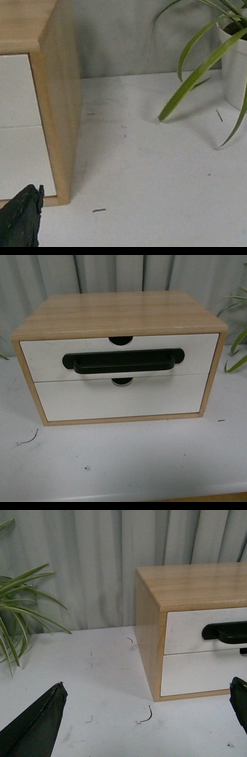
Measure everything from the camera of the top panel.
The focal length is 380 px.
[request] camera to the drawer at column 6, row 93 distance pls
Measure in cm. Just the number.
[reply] 37.0
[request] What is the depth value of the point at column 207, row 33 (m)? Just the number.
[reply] 0.659
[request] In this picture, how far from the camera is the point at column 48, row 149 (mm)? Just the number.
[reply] 410
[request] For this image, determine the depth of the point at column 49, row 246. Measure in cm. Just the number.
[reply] 41.7
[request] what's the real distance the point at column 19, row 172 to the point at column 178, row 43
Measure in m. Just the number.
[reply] 0.400
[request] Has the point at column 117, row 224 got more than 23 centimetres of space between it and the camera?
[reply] yes
